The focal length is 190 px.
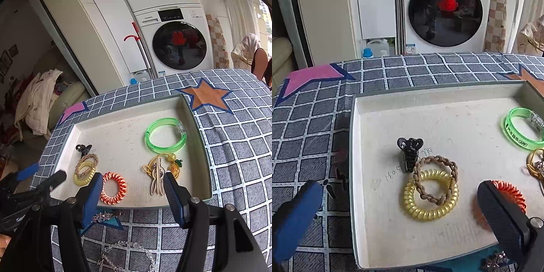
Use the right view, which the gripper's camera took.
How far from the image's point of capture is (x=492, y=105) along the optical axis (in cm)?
28.2

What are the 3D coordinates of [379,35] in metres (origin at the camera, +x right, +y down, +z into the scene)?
(-0.184, -0.664, 1.140)

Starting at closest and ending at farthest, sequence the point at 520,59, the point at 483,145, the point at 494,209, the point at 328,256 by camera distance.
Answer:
the point at 494,209
the point at 328,256
the point at 483,145
the point at 520,59

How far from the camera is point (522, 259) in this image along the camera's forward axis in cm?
5.4

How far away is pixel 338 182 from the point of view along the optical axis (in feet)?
0.652

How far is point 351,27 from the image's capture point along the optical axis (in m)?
0.809

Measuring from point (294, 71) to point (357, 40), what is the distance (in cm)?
68.3

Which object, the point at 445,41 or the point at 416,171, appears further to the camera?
the point at 445,41

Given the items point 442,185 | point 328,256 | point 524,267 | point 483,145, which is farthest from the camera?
point 483,145

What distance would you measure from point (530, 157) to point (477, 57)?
0.913 feet

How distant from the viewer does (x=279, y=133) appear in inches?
9.79

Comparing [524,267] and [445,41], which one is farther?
[445,41]

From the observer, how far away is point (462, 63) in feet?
1.245

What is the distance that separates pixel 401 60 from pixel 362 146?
0.226 metres

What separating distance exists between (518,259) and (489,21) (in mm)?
1453

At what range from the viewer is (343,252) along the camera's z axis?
14.9 cm

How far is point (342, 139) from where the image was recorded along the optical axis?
0.786ft

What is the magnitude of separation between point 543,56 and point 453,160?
0.970 metres

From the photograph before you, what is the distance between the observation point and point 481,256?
0.146 metres

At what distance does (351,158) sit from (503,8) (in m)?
1.457

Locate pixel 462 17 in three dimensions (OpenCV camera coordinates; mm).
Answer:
(365, -755, 1031)

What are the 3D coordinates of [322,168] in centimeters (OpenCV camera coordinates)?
(-10.2, 3.9, 21.1)

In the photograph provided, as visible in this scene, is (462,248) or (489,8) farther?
(489,8)
